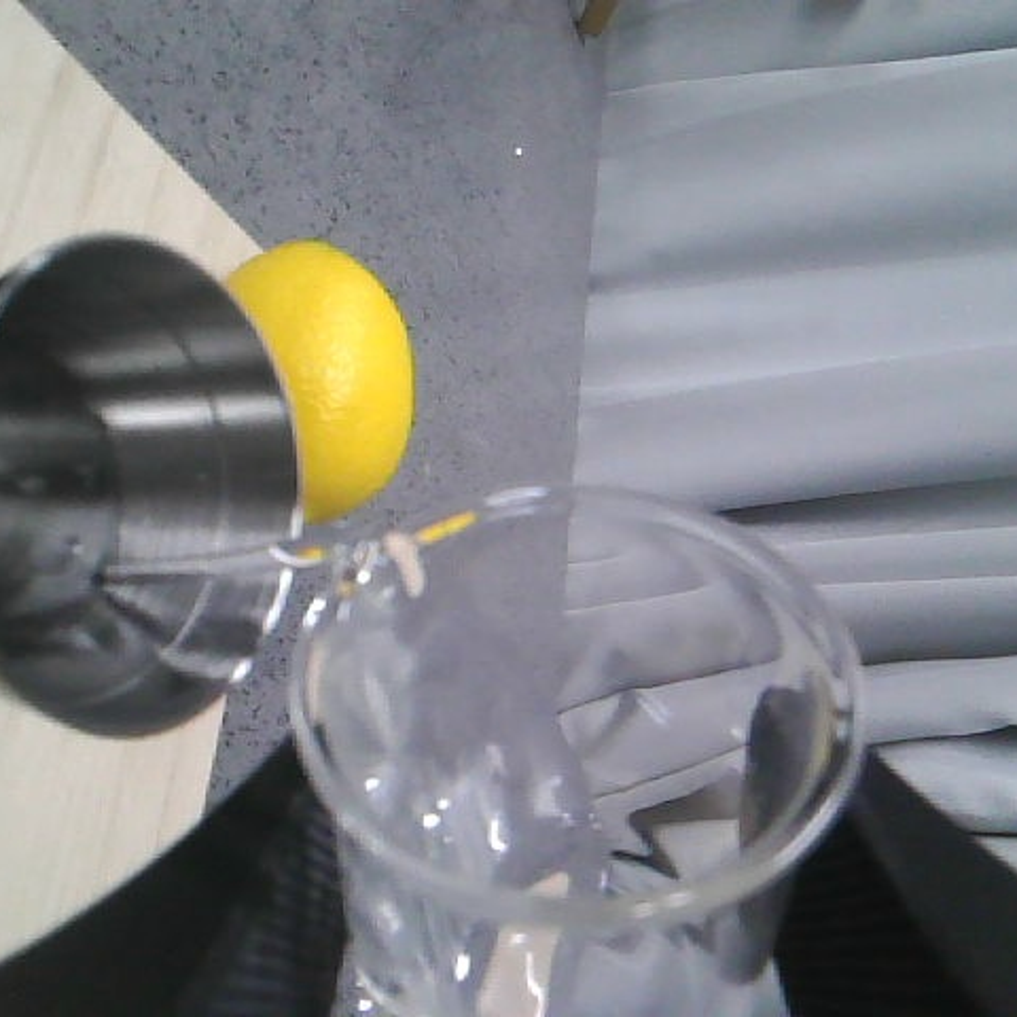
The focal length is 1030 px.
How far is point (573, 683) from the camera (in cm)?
11.5
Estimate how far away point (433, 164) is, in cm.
52.6
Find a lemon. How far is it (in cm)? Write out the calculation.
Pixel: (337, 382)
Edge pixels: (295, 242), (380, 491)
Apparent size = sqrt((380 - 295)**2 + (491 - 242)**2) = 263 px
Actual size ~ 7.6 cm
Distance from the camera = focal length * actual size / apparent size = 1030 * 7.6 / 263 = 29.8 cm
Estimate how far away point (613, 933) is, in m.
0.08
